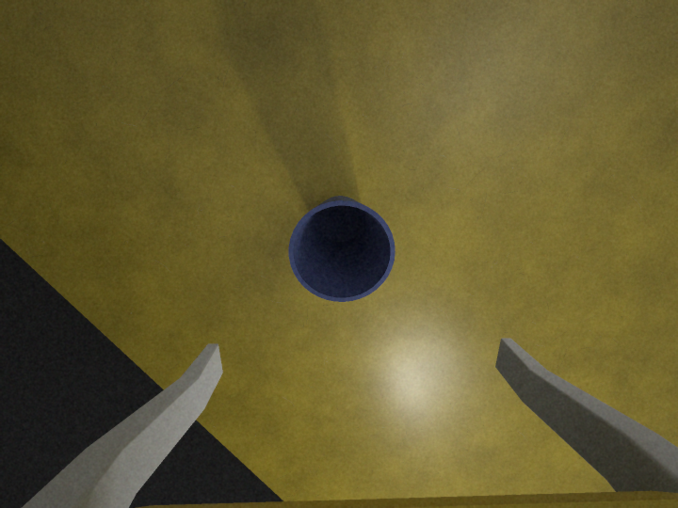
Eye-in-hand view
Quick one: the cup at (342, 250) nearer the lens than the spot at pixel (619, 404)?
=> Yes
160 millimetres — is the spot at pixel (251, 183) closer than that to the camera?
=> No
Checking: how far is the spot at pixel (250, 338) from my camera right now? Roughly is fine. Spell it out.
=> Three hundred twenty-four millimetres
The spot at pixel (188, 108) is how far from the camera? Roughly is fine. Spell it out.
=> Two hundred fifty-three millimetres
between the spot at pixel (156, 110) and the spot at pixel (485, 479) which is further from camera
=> The spot at pixel (485, 479)
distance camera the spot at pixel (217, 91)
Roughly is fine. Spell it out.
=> Two hundred fifty millimetres
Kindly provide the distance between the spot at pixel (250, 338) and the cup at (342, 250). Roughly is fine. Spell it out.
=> One hundred forty-nine millimetres
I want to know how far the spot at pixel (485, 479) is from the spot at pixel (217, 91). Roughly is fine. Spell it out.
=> Five hundred forty-eight millimetres
